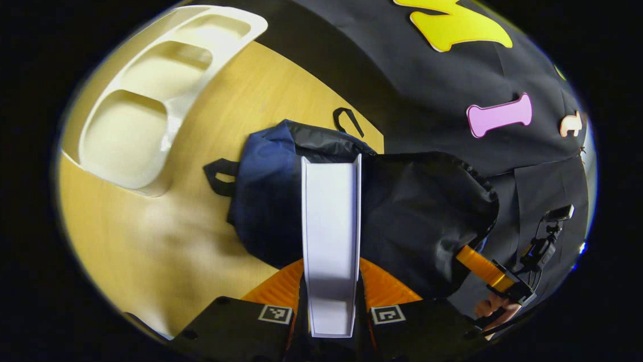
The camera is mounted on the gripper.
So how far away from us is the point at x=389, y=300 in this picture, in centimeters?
About 7.4 centimeters

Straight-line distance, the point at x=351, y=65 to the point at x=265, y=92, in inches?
About 9.5 inches

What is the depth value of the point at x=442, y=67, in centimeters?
About 28.9 centimeters

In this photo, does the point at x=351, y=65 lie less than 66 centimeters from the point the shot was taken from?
Yes

